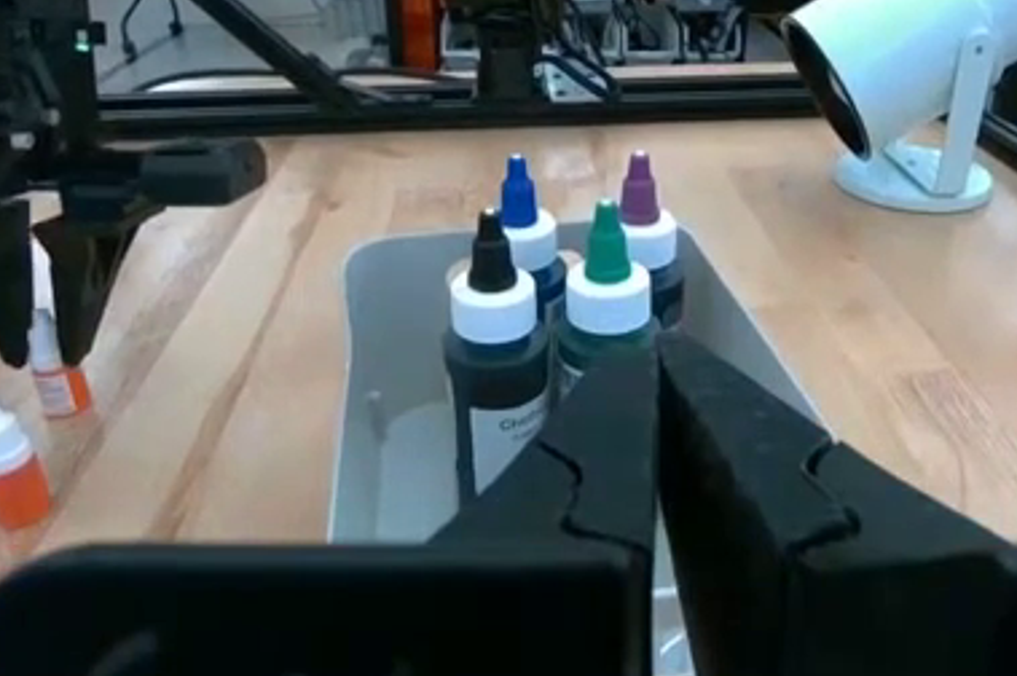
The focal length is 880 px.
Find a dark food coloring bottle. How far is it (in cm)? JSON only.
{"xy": [495, 342], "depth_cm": 27.1}
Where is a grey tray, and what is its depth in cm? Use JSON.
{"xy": [393, 489], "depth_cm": 33.1}
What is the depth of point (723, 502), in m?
0.074
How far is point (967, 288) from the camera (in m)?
0.472
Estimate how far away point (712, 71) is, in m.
0.818
